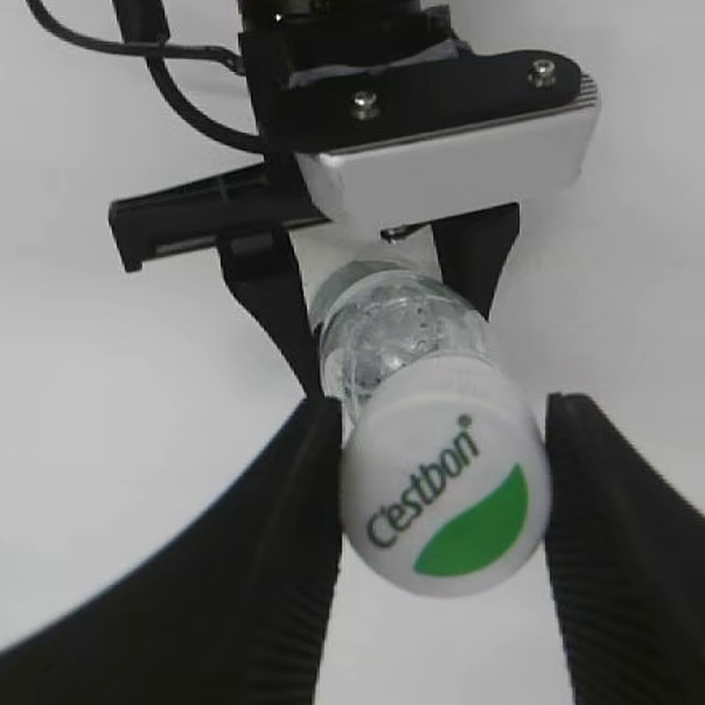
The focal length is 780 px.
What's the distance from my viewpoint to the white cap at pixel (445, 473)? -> It's 0.108 m away.
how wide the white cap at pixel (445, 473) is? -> Looks like 0.029 m.
